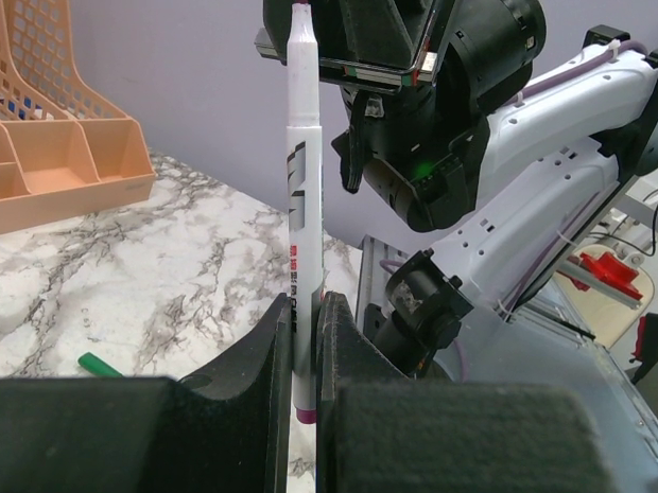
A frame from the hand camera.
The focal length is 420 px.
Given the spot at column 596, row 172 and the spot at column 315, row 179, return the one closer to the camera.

the spot at column 315, row 179

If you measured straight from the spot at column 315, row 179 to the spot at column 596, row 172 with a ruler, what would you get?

38.7 centimetres

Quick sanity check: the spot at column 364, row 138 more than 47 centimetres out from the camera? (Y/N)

N

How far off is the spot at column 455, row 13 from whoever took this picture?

17.8 centimetres

